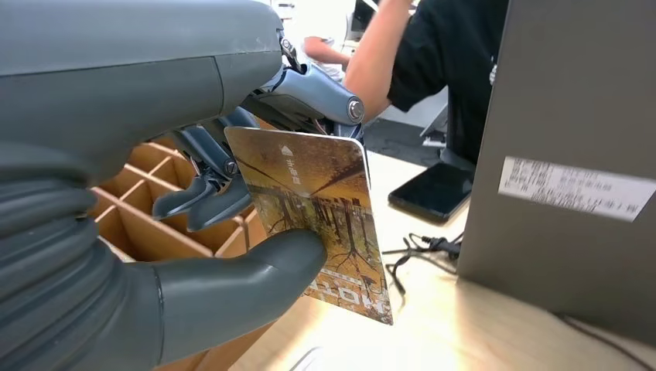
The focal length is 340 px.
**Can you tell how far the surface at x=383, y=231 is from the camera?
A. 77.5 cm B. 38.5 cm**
B

